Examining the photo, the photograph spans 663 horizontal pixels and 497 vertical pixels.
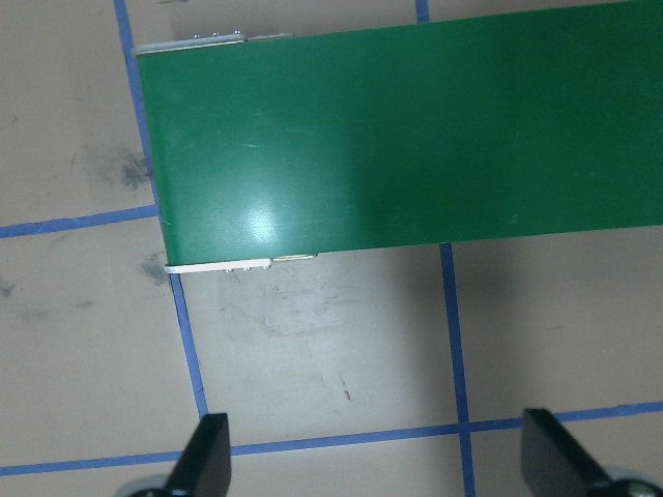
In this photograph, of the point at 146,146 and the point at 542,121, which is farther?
the point at 146,146

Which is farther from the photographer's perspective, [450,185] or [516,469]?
[516,469]

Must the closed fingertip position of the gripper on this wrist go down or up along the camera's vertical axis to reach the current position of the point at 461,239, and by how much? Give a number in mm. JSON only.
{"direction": "up", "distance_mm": 64}

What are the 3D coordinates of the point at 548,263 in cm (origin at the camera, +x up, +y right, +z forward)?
(-1.4, 18.3, 41.4)

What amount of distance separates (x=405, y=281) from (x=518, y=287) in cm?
9.8

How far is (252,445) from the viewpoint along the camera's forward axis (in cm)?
45.8

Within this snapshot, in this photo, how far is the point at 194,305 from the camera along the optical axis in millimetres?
437

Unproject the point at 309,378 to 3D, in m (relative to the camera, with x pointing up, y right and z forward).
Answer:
(-0.121, -0.025, 0.443)

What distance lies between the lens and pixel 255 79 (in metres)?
0.334

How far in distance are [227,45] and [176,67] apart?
3.9 cm

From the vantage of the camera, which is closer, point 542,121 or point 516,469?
point 542,121

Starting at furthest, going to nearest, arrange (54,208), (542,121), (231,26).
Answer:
(54,208) > (231,26) > (542,121)

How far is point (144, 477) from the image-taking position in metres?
0.470

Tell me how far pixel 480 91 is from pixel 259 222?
180 mm

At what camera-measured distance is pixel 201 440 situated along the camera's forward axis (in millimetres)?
127

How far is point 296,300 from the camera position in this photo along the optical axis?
431 millimetres

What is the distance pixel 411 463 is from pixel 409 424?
0.133ft

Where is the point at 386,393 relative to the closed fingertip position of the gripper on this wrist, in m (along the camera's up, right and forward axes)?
(-0.076, 0.035, 0.281)

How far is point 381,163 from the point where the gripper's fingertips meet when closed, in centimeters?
21.5

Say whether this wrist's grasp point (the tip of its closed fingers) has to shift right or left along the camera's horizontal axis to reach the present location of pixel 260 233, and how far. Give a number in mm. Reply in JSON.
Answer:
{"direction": "left", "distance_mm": 67}

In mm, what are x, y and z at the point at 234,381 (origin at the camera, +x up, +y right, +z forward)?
(-125, -95, 447)

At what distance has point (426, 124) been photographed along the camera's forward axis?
1.097 feet

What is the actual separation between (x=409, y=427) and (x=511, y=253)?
18.5cm

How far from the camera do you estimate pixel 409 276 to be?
422 mm

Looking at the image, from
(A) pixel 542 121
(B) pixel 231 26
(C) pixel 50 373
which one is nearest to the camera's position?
(A) pixel 542 121

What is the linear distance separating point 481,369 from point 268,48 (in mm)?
322

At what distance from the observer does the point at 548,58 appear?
1.070 feet
